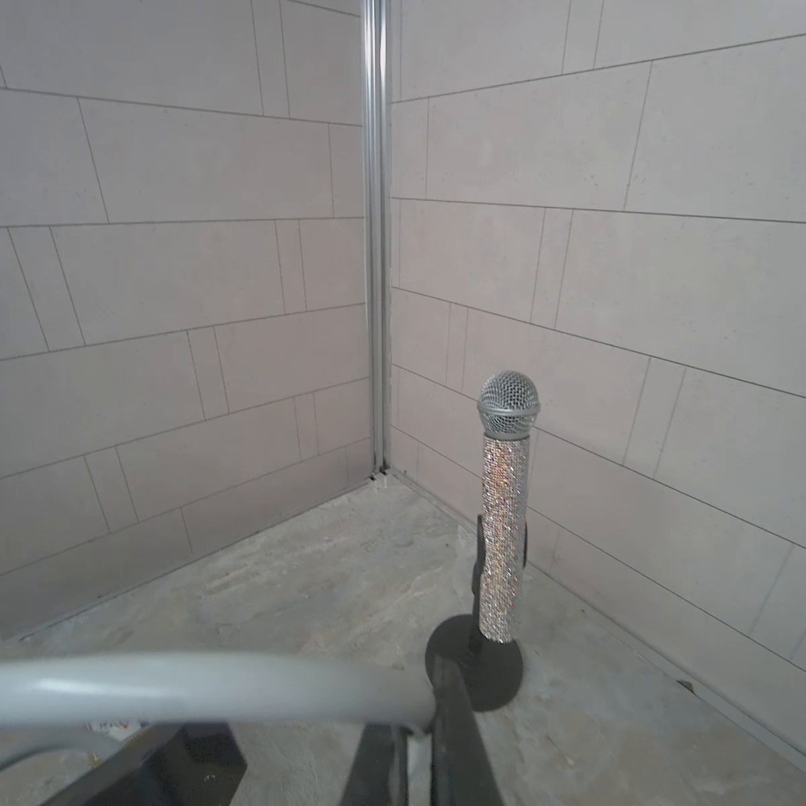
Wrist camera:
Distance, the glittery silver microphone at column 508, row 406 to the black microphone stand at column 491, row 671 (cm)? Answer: 31.8
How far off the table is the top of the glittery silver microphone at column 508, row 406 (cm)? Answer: 34.3
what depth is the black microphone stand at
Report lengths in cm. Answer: 51.4
